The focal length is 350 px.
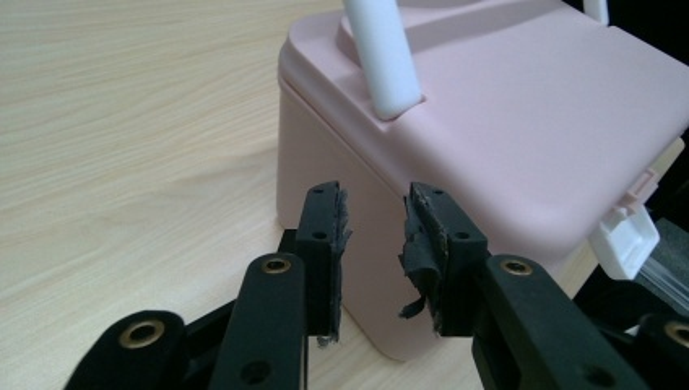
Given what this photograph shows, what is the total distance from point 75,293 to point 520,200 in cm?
24.6

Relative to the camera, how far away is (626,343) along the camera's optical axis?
2.49 inches

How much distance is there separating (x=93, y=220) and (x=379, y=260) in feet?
0.662

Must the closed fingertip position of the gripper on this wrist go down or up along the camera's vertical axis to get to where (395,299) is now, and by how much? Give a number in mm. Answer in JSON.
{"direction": "down", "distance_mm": 47}

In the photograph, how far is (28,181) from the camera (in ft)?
0.819

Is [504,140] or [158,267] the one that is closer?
[504,140]

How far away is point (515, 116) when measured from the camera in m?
0.143

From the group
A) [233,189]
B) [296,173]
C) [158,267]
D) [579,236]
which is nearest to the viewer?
[579,236]

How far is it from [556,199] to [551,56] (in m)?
0.103

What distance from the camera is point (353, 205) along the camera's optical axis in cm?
16.9

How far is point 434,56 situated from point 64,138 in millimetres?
290

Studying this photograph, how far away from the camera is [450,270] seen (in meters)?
0.076

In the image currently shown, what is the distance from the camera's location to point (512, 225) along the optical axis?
4.52 inches

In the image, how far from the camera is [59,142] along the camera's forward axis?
0.904 ft

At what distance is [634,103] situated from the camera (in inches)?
6.59

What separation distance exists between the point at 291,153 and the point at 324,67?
6.0 centimetres

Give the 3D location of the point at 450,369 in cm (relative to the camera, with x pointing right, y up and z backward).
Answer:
(6.9, -11.2, -22.2)

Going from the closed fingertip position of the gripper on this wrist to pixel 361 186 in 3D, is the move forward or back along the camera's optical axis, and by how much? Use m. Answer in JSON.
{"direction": "forward", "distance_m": 0.042}

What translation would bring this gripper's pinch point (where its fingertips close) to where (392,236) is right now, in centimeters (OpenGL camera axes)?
(1.1, -1.2, -4.4)

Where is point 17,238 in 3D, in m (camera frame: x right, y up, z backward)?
(-0.209, -0.028, -0.224)

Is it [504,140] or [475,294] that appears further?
[504,140]

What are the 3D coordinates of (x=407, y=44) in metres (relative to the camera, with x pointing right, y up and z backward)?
(0.024, 0.056, -0.131)

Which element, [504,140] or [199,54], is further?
[199,54]

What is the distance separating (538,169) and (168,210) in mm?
237

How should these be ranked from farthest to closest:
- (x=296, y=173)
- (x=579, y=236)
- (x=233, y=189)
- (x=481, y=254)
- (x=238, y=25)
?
(x=238, y=25)
(x=233, y=189)
(x=296, y=173)
(x=579, y=236)
(x=481, y=254)

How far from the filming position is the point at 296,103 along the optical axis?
166 millimetres

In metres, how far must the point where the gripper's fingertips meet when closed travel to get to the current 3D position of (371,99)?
0.047
